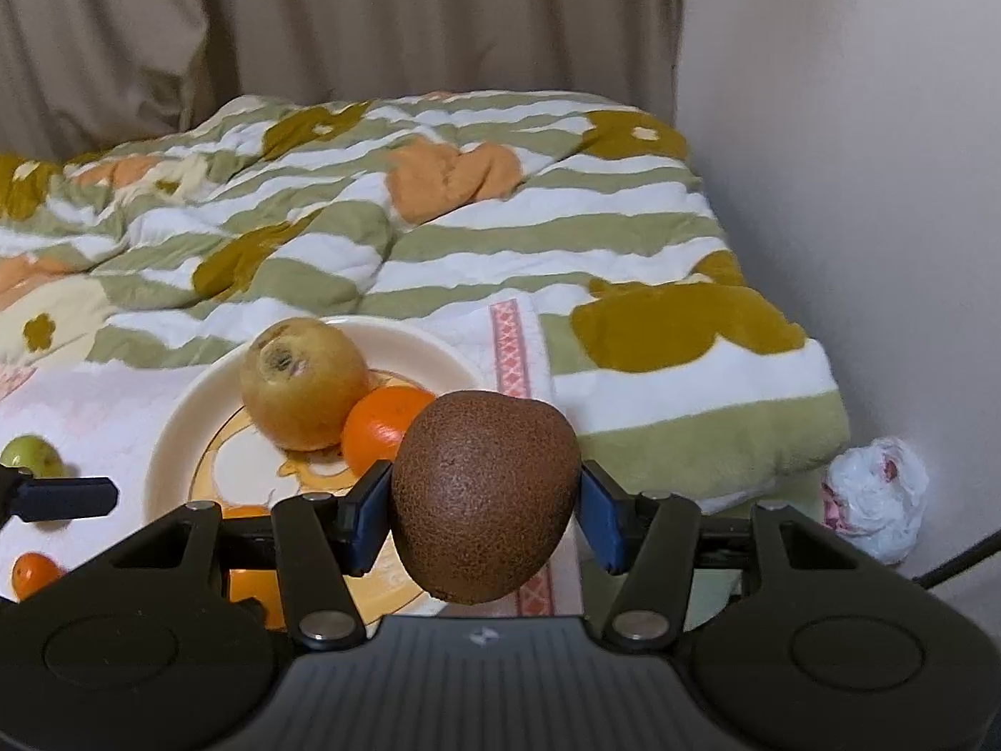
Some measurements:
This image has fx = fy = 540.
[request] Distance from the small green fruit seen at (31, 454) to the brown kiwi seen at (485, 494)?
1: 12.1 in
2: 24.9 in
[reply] 1: 12.1 in
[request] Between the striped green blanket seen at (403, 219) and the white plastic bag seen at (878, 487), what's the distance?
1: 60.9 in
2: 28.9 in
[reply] 2: 28.9 in
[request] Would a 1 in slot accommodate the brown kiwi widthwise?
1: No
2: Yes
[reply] 1: No
